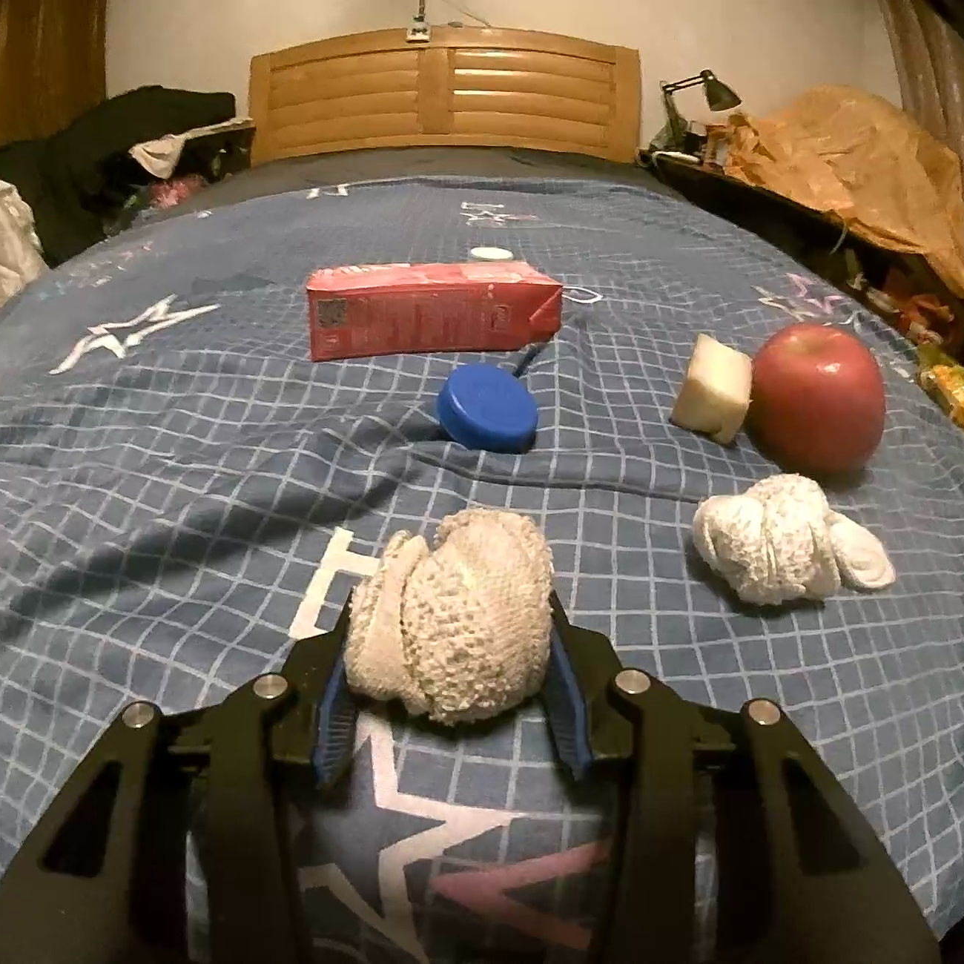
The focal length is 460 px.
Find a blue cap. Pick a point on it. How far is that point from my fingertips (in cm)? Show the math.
Where the fingertips would meet: pixel (453, 608), depth ≈ 13.1 cm
Blue cap: pixel (489, 408), depth ≈ 17.0 cm
Ahead = object depth − fingertip depth = 17.0 − 13.1 = 3.9 cm
Right of the fingertips ≈ 1.4 cm
Down from the fingertips ≈ -6.5 cm
Straight-line distance = √(ahead² + right² + down²) = √(3.9² + 1.4² + (-6.5)²) = 7.7 cm
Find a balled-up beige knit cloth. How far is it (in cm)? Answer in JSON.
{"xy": [456, 616], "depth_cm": 8.3}
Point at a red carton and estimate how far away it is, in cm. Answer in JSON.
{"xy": [434, 312], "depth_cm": 21.2}
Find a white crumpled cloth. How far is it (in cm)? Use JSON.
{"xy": [774, 549], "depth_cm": 11.0}
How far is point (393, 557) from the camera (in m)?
0.095
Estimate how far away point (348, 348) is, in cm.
21.4
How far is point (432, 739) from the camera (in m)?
0.094
